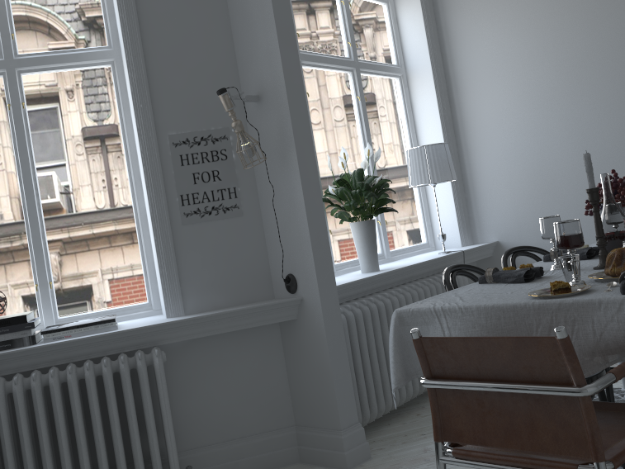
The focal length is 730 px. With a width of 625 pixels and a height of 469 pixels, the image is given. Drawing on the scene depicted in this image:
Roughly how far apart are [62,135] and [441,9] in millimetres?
3240

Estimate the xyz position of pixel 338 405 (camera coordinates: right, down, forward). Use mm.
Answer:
(121, 819, 3537)

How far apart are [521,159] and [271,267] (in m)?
2.66

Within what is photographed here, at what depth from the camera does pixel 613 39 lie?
527 cm

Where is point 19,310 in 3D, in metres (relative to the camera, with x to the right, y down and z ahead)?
(-1.51, 0.39, 3.75)

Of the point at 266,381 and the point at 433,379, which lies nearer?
the point at 433,379

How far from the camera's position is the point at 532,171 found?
5544 millimetres

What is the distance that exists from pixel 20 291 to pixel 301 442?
1640 mm

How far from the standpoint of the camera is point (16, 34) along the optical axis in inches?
149

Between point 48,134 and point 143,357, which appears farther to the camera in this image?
point 48,134

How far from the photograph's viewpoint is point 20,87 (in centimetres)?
377

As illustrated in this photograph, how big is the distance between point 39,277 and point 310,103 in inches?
80.1

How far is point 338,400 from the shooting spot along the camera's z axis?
355cm

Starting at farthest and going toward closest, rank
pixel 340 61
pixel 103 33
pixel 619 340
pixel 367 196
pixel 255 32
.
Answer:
1. pixel 340 61
2. pixel 367 196
3. pixel 103 33
4. pixel 255 32
5. pixel 619 340

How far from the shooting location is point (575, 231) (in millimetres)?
2319

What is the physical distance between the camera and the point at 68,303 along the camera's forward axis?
12.5ft

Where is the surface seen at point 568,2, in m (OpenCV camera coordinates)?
(1.87, -1.69, 5.36)

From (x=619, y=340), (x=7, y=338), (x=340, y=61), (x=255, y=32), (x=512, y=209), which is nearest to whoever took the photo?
(x=619, y=340)

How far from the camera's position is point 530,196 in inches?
219

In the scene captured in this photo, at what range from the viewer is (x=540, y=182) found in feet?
18.1

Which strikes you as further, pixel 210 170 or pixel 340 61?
pixel 340 61

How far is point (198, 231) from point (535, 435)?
2158mm

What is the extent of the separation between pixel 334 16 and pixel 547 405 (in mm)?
3818
